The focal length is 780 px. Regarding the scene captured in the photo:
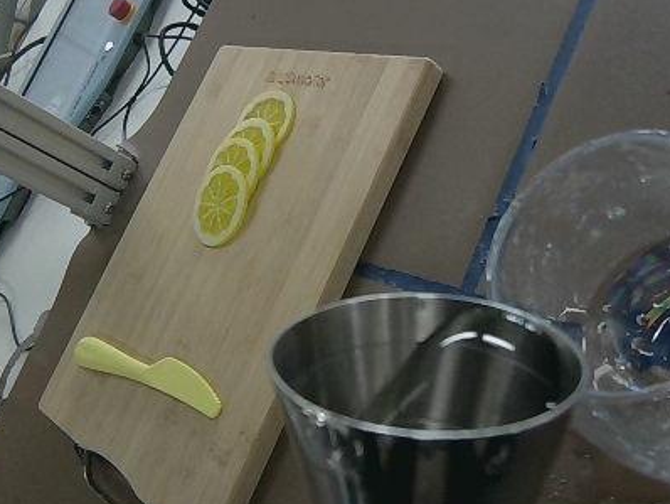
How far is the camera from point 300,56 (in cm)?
58.4

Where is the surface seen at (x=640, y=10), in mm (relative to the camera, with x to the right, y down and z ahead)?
(171, -134, 426)

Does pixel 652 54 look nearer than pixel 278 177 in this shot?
Yes

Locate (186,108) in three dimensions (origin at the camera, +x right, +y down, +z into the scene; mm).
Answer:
(-130, -126, 684)

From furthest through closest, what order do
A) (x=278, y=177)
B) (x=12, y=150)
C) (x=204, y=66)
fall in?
1. (x=204, y=66)
2. (x=12, y=150)
3. (x=278, y=177)

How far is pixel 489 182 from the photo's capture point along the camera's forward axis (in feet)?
1.47

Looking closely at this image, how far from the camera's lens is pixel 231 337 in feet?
1.68

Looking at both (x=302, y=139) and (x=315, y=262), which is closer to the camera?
(x=315, y=262)

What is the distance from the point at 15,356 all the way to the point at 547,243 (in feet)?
2.74

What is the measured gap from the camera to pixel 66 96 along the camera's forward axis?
1.04 metres

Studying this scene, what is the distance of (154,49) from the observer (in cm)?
100.4

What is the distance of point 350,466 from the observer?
169mm

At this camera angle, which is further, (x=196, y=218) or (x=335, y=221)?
(x=196, y=218)

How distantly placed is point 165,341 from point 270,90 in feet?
0.66

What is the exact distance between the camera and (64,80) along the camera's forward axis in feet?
3.49

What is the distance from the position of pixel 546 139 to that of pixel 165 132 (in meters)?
0.36

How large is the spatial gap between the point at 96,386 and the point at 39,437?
92 mm

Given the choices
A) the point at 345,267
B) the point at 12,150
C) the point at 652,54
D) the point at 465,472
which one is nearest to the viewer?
the point at 465,472

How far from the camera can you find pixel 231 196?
1.824 ft

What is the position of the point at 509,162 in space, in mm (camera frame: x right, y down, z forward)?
(100, -51, 444)

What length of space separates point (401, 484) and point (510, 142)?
12.49 inches

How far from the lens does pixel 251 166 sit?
554 millimetres

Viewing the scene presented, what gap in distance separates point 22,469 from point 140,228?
0.21 meters
